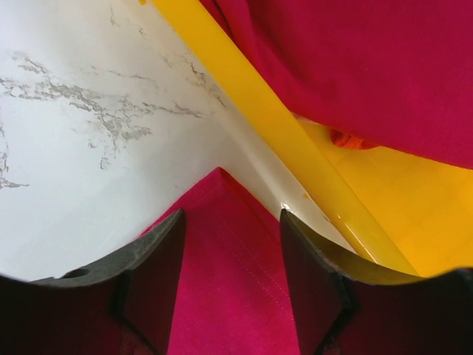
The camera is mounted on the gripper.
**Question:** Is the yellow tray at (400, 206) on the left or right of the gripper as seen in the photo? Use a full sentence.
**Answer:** The side of the gripper that the yellow tray at (400, 206) is on is the right.

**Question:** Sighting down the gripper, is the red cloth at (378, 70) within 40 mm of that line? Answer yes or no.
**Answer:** no

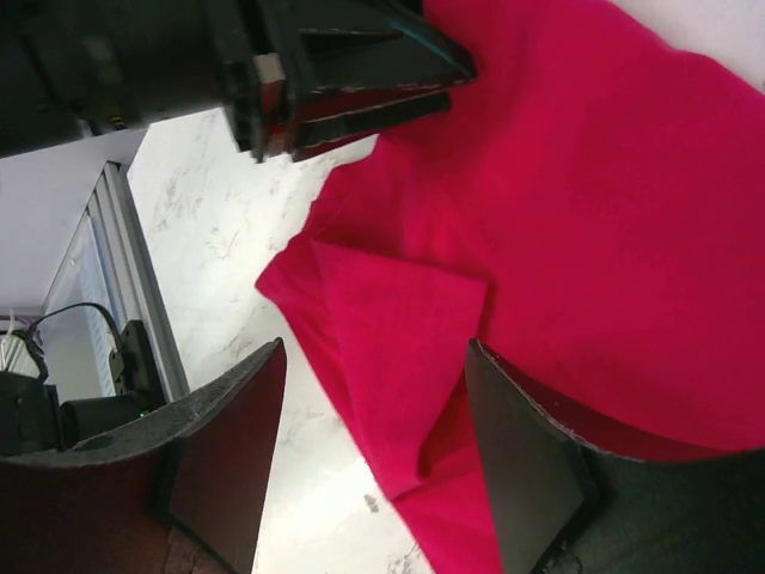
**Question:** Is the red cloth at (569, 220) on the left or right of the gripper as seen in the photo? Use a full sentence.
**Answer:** The side of the gripper that the red cloth at (569, 220) is on is the right.

